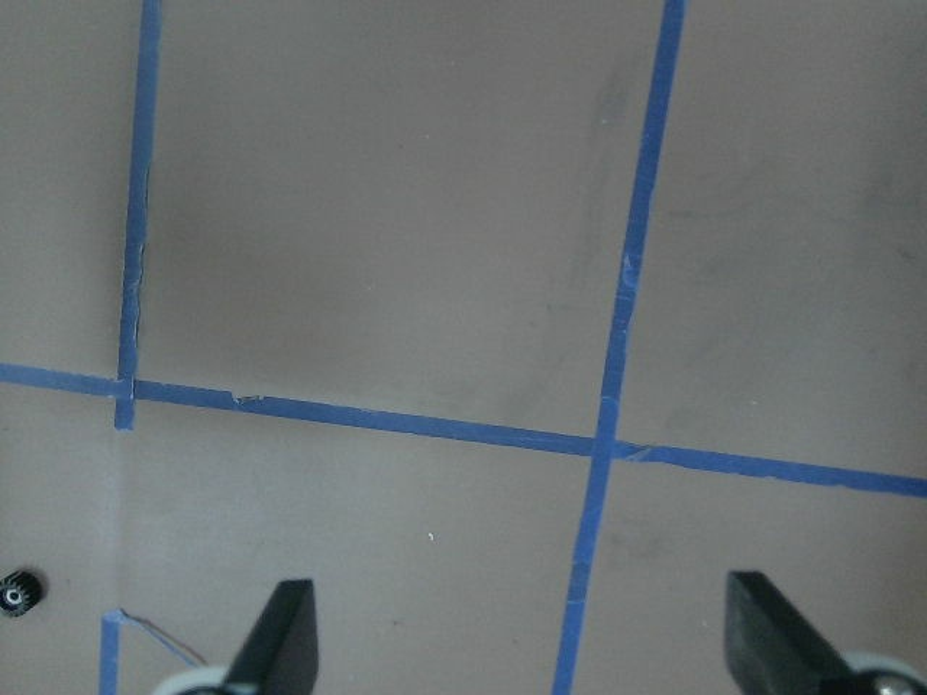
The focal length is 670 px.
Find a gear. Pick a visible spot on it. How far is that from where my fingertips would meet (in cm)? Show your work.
Where the fingertips would meet: at (516, 590), depth ~ 16.0 cm
Gear: at (21, 590), depth ~ 35.6 cm
Forward = object depth - fingertip depth = 35.6 - 16.0 = 19.6 cm
Right of the fingertips ~ -24.9 cm
Down from the fingertips ~ 7.1 cm
Total distance = sqrt(forward**2 + right**2 + down**2) = sqrt(19.6**2 + (-24.9)**2 + 7.1**2) = 32.5 cm
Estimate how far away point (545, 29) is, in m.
0.315
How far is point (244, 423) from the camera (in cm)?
34.7
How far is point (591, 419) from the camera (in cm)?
34.2
